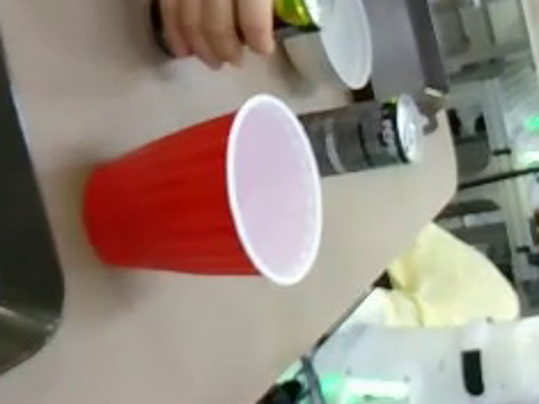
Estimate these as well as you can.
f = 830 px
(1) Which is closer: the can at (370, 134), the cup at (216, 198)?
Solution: the cup
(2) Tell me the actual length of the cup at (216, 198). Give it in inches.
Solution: approx. 5 inches
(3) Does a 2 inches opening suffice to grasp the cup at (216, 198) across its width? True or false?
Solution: false
